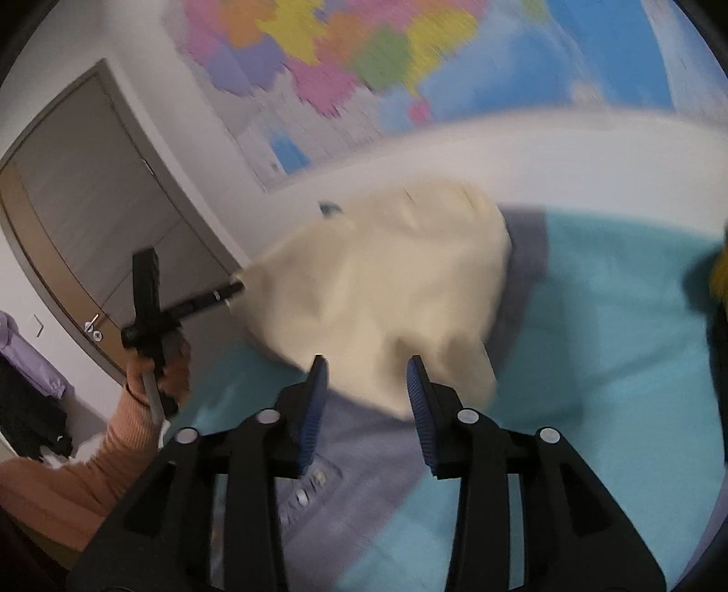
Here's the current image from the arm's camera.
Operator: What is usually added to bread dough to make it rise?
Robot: Yeast
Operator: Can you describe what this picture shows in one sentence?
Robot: A cream-colored cloth lies on a teal and grey surface in front of black gripper fingers, while a person's hand on the left holds a black device, with a door and a colorful map on the walls behind.
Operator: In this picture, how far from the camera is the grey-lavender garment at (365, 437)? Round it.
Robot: 8 inches
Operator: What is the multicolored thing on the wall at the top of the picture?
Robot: A map
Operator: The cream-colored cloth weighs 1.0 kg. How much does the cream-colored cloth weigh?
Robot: 1.0 kg
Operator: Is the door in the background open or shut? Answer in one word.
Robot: Shut
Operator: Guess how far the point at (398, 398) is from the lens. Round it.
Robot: 7 inches
